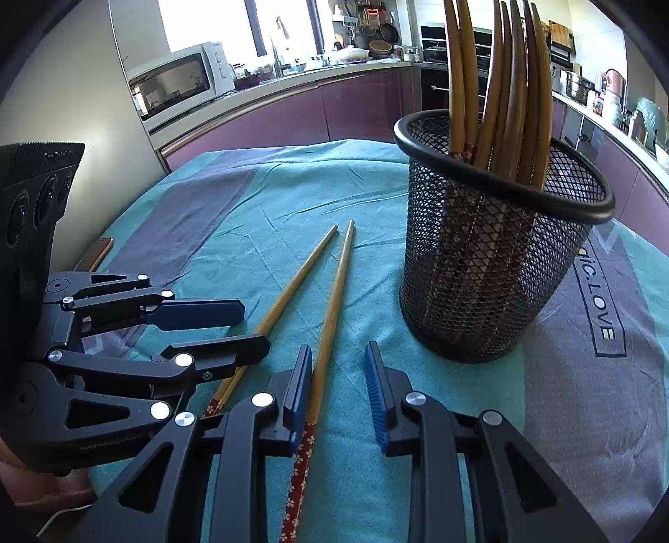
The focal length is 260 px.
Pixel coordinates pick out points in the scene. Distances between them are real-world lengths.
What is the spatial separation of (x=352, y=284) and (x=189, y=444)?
12.1cm

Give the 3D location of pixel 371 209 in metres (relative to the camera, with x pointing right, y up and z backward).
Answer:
(0.028, 0.064, -0.196)

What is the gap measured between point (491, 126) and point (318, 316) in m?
0.133

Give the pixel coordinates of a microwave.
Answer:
(176, 84)

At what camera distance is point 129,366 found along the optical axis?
0.225 feet

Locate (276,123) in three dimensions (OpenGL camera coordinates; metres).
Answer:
(-0.203, 0.564, -0.723)

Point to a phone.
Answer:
[94,253]

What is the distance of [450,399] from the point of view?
10.3 cm

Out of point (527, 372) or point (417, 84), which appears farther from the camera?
point (417, 84)

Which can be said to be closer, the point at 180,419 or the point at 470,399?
the point at 180,419

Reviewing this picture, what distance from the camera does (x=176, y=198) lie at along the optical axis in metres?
0.277

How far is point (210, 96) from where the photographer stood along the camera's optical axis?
0.619 m

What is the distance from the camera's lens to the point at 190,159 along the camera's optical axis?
0.523 m

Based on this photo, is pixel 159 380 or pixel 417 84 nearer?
pixel 159 380

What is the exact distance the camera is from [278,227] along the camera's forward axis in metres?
0.199

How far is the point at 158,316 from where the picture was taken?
111mm

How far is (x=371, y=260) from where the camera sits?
6.42 inches

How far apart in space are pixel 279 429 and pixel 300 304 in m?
0.088

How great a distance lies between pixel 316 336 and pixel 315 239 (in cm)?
7.8
